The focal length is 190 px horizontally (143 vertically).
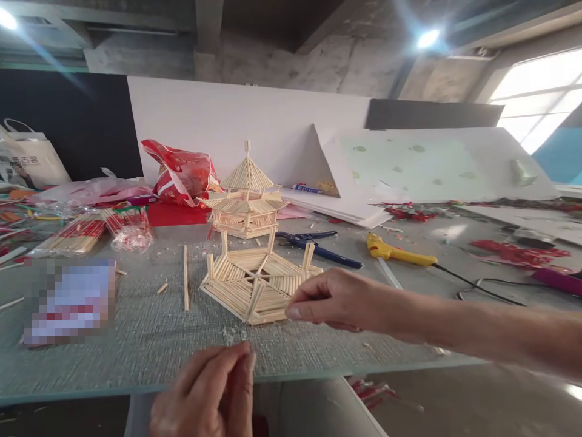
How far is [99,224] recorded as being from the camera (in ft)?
1.200

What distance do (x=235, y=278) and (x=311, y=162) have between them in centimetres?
93.9

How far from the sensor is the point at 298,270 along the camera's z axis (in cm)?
37.8

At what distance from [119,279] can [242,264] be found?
22.3 centimetres

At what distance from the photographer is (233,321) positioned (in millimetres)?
251

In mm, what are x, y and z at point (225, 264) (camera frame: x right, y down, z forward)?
(-123, 118, 349)

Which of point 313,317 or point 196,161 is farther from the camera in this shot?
point 196,161

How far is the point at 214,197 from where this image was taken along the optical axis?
50.1 centimetres

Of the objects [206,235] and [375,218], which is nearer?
[206,235]

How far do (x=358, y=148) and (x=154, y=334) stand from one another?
1.192 m

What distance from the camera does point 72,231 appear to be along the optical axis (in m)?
0.315

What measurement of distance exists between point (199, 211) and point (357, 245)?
0.472 metres

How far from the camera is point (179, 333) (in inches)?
8.30

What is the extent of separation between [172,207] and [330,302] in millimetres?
601

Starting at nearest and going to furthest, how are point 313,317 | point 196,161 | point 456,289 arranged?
point 313,317 → point 456,289 → point 196,161

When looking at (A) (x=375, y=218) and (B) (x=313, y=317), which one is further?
(A) (x=375, y=218)

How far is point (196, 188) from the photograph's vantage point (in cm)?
64.0

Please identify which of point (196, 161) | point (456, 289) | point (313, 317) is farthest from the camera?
point (196, 161)

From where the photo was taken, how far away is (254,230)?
0.462 metres

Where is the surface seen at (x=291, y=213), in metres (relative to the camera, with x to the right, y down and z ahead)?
(-0.003, -0.023, 0.703)

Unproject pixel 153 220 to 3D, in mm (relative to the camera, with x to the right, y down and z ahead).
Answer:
(-401, 7, 476)

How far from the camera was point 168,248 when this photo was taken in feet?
1.210

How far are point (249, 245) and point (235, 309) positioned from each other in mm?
204
